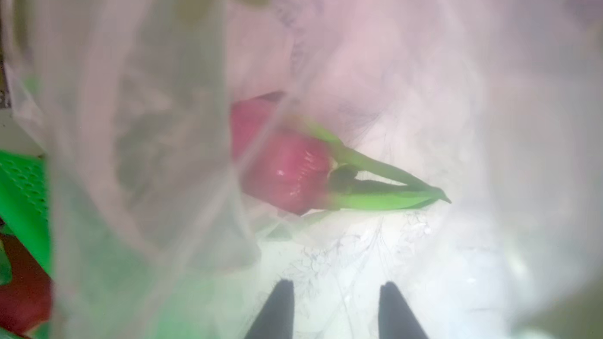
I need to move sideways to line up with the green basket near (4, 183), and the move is 21 cm left.
